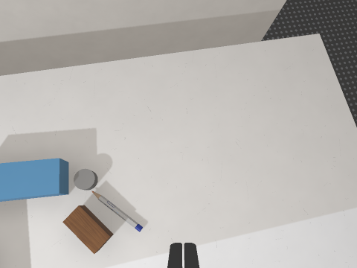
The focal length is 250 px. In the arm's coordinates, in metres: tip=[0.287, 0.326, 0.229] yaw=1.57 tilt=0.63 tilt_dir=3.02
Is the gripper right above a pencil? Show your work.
Pencil: at (118, 211)
Going straight down, the gripper lands at: (167, 218)
Error right in the picture ≈ -0.073 m
Error up in the picture ≈ 0.011 m
Picture right, in the arm's axes = (cos(yaw), sin(yaw)) = (cos(1.57), sin(1.57)) = (0.001, 1.000)
Picture up, in the arm's axes = (-sin(yaw), cos(yaw)) = (-1.000, 0.001)
Move = error right × picture right + error up × picture up = -0.073 × (0.001, 1.000) + 0.011 × (-1.000, 0.001) = (-0.011, -0.073) m
New position = tip + move = (0.287, 0.326) + (-0.011, -0.073) = (0.276, 0.253) m
Distance to move = √((-0.011)² + (-0.073)²) = 0.074 m
Lined up (within 0.02 m)? 0.074 ≥ 0.02, so no
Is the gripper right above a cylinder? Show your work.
Cylinder: at (85, 179)
Going straight down, the gripper lands at: (167, 218)
Error right in the picture ≈ -0.122 m
Error up in the picture ≈ 0.057 m
Picture right, in the arm's axes = (cos(yaw), sin(yaw)) = (cos(1.57), sin(1.57)) = (0.001, 1.000)
Picture up, in the arm's axes = (-sin(yaw), cos(yaw)) = (-1.000, 0.001)
Move = error right × picture right + error up × picture up = -0.122 × (0.001, 1.000) + 0.057 × (-1.000, 0.001) = (-0.057, -0.122) m
New position = tip + move = (0.287, 0.326) + (-0.057, -0.122) = (0.230, 0.204) m
Distance to move = √((-0.057)² + (-0.122)²) = 0.135 m
Lined up (within 0.02 m)? 0.135 ≥ 0.02, so no
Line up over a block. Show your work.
Block: at (88, 228)
Going straight down, the gripper lands at: (167, 218)
Error right in the picture ≈ -0.110 m
Error up in the picture ≈ -0.010 m
Picture right, in the arm's axes = (cos(yaw), sin(yaw)) = (cos(1.57), sin(1.57)) = (0.001, 1.000)
Picture up, in the arm's axes = (-sin(yaw), cos(yaw)) = (-1.000, 0.001)
Move = error right × picture right + error up × picture up = -0.110 × (0.001, 1.000) + (-0.010) × (-1.000, 0.001) = (0.010, -0.110) m
New position = tip + move = (0.287, 0.326) + (0.010, -0.110) = (0.297, 0.216) m
Distance to move = √(0.010² + (-0.110)²) = 0.110 m
Lined up to begin with (within 0.02 m)? 0.110 ≥ 0.02, so no
